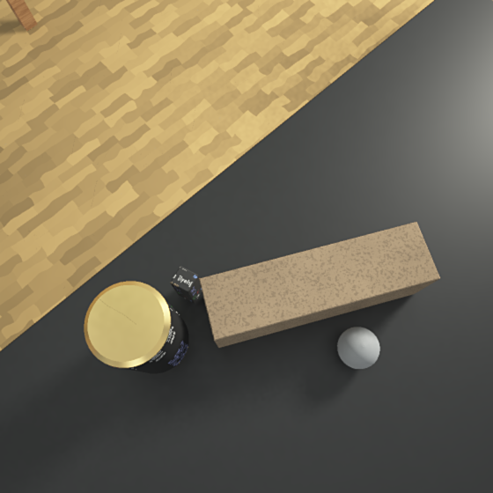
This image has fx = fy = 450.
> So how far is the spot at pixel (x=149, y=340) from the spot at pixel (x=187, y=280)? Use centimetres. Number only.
9
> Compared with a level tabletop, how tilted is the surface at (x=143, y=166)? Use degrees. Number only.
0
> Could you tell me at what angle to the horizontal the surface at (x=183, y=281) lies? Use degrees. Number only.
0
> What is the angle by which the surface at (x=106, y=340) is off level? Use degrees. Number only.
0
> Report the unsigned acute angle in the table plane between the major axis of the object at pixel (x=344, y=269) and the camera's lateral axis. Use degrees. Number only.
15
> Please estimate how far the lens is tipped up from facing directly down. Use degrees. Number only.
18
